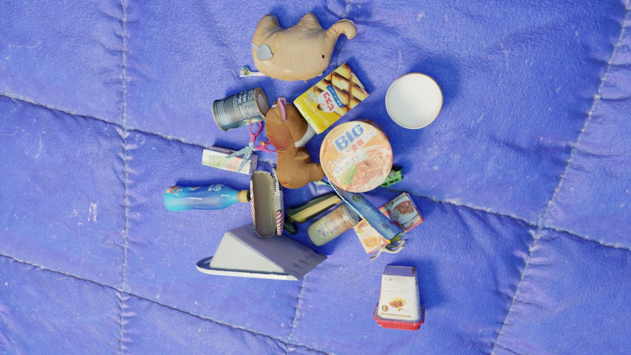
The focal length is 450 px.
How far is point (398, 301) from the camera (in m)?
1.007
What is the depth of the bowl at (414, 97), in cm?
93.1
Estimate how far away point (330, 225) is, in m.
1.039
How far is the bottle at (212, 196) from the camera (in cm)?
112.2
